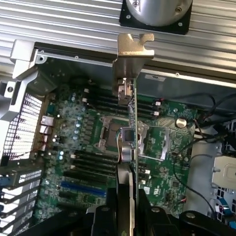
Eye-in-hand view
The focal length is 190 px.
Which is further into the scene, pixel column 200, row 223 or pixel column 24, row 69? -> pixel column 24, row 69
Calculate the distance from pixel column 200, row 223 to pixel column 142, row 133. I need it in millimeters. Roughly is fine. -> 295
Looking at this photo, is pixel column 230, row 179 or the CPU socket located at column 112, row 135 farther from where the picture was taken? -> CPU socket located at column 112, row 135
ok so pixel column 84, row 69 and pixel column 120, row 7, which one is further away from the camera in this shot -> pixel column 120, row 7
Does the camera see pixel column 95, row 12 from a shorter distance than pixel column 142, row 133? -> No
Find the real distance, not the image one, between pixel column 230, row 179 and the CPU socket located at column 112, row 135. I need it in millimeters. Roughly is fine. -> 215
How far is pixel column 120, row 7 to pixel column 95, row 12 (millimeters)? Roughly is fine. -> 61
